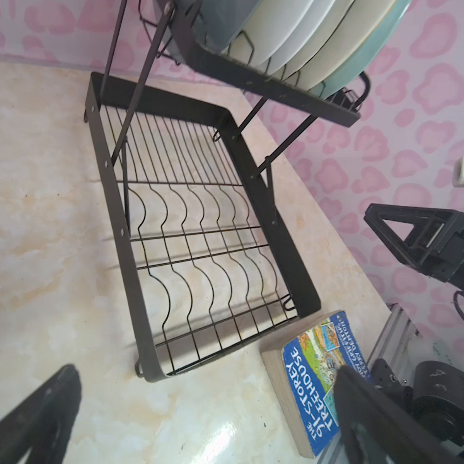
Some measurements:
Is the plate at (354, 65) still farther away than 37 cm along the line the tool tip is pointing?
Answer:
No
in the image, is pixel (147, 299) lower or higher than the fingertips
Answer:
Higher
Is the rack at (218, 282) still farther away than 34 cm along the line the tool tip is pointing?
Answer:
No
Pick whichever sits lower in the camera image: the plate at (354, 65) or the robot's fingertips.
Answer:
The robot's fingertips
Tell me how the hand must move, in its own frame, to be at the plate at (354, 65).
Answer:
6 in to the right, 4 in up, 9 in forward
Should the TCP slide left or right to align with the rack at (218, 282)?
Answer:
Right
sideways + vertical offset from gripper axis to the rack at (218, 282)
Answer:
1 in to the right, 6 in down
